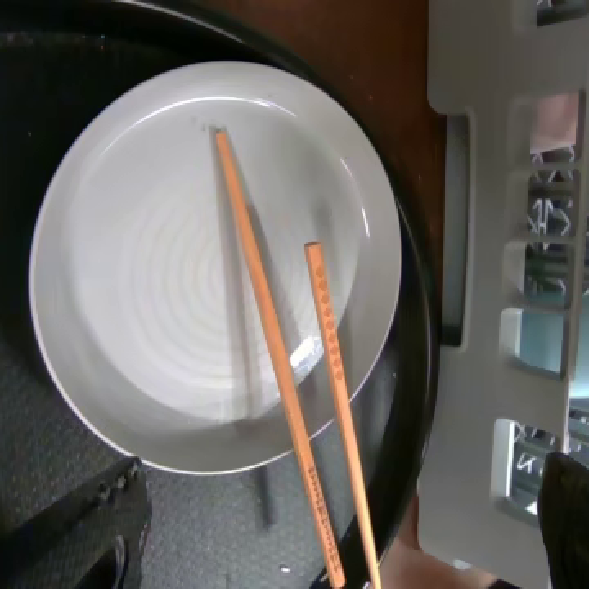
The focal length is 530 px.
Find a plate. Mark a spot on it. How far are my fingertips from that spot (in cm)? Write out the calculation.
Where the fingertips would meet: at (342, 483), depth ≈ 9.5 cm
Plate: at (148, 332), depth ≈ 23.5 cm
Ahead = object depth − fingertip depth = 23.5 − 9.5 = 14.0 cm
Right of the fingertips ≈ -8.7 cm
Down from the fingertips ≈ -1.7 cm
Total distance = √(ahead² + right² + down²) = √(14.0² + (-8.7)² + (-1.7)²) = 16.6 cm
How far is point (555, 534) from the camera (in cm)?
8.9
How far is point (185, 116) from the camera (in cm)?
22.5
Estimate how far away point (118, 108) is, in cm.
19.7
